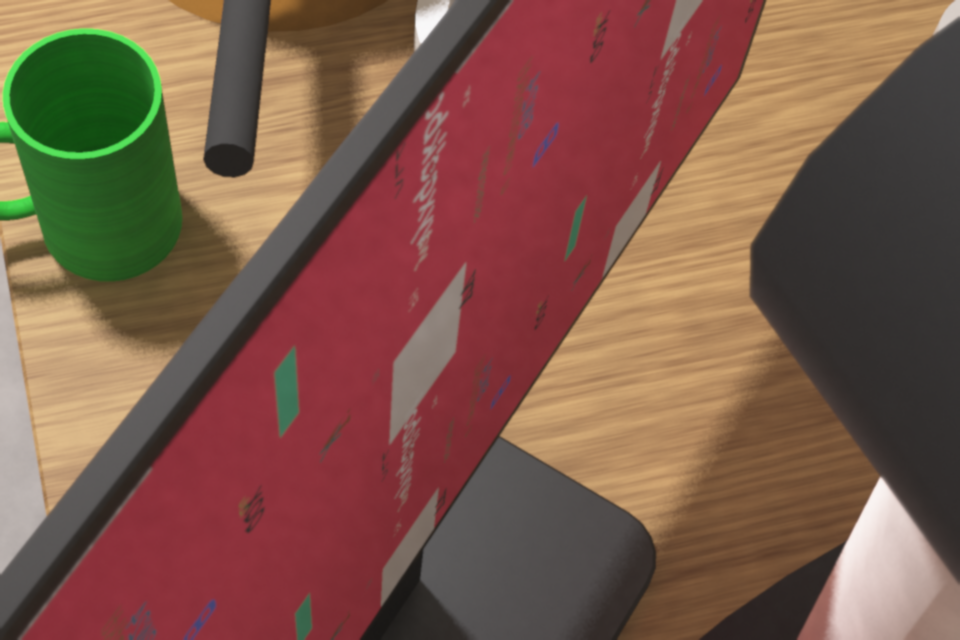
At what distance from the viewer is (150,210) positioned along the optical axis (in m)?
0.85

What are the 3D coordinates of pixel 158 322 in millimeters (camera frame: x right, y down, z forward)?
(-159, 1, 877)

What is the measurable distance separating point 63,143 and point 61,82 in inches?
1.88

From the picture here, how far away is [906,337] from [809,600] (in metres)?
0.32

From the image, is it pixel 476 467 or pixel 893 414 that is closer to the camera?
pixel 893 414

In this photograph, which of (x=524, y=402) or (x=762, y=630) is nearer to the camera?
(x=762, y=630)

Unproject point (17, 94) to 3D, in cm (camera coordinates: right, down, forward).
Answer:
(-21.2, -10.3, 81.2)

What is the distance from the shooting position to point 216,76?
0.79 meters

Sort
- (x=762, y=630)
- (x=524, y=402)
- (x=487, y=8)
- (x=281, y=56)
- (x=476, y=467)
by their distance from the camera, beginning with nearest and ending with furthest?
(x=487, y=8)
(x=762, y=630)
(x=476, y=467)
(x=524, y=402)
(x=281, y=56)

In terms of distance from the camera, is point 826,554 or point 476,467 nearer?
point 826,554

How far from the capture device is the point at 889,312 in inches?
10.66

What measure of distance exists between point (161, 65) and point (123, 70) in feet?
0.37

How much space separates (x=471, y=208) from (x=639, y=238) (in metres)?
0.44

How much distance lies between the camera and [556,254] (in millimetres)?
638

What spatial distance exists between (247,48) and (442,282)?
1.075ft

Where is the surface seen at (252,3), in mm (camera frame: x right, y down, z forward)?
(-104, -145, 812)

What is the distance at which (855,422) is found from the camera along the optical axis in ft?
0.97

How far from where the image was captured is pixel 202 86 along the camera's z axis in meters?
0.94

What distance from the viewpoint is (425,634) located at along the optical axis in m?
0.80

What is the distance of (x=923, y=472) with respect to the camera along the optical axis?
0.906 feet

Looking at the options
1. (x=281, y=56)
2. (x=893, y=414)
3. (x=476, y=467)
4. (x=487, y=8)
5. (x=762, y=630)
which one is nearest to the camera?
(x=893, y=414)

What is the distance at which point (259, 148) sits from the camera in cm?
92.7

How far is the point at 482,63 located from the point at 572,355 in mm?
473
